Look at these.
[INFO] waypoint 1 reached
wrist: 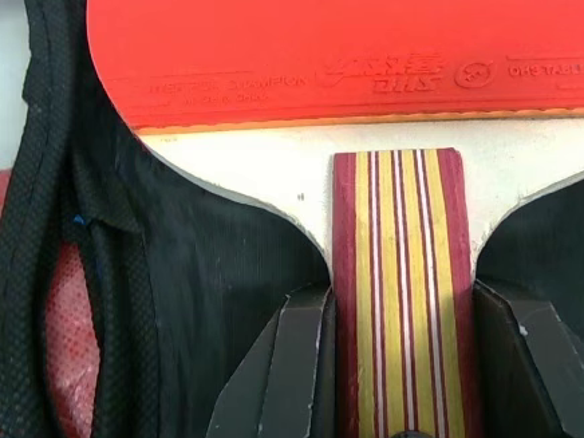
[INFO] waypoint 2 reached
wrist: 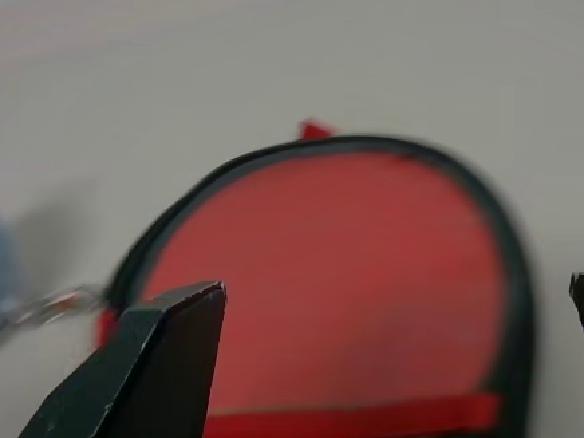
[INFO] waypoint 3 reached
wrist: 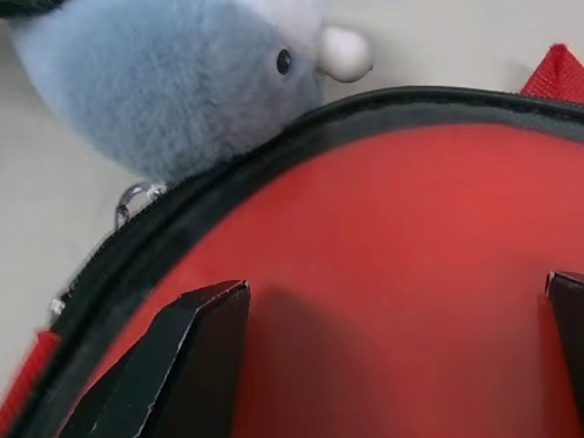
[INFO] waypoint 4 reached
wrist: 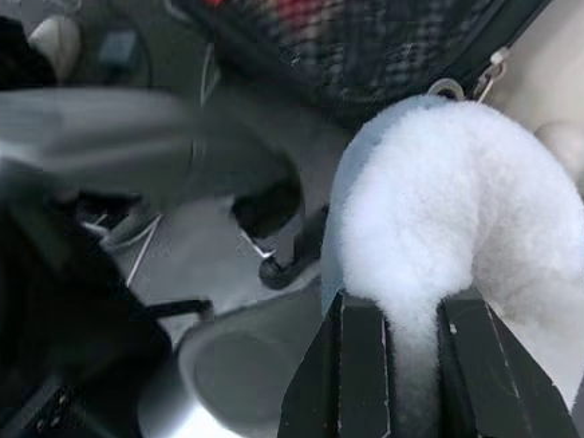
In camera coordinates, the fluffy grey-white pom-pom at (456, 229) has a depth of 8.7 cm.
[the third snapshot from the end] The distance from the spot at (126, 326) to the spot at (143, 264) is 16.5 cm.
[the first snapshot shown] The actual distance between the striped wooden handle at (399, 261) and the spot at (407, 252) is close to 0.2 cm.
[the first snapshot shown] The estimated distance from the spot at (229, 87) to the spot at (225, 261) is 3.7 cm.
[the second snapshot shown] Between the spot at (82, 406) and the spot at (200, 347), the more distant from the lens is the spot at (200, 347).
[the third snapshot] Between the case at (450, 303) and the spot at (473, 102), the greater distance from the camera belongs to the spot at (473, 102).
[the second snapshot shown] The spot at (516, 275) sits 18.9 cm from the camera.
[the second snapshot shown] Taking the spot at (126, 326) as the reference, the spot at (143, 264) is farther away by 16.0 cm.
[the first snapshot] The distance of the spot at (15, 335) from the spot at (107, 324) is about 1.7 cm.
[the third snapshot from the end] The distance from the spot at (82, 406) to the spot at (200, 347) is 2.8 cm.
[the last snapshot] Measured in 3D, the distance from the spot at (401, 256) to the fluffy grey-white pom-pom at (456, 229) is 1.2 cm.
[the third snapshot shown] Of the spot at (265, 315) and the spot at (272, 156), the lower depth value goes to the spot at (265, 315).
